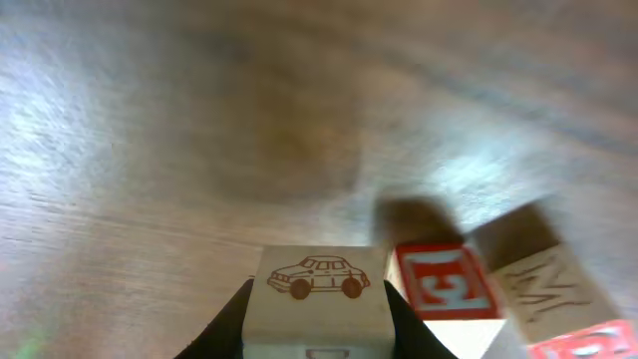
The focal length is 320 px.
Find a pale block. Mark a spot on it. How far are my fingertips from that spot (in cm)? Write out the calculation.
Where the fingertips would meet: pixel (315, 297), depth ≈ 9.5 cm
Pale block: pixel (317, 313), depth ≈ 7.1 cm
Ahead = object depth − fingertip depth = 7.1 − 9.5 = -2.4 cm
Right of the fingertips ≈ 0.0 cm
Down from the fingertips ≈ -0.5 cm
Distance = √(ahead² + right² + down²) = √((-2.4)² + 0.0² + (-0.5)²) = 2.5 cm
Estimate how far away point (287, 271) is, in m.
0.08
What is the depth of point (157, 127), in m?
0.09
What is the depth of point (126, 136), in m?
0.09
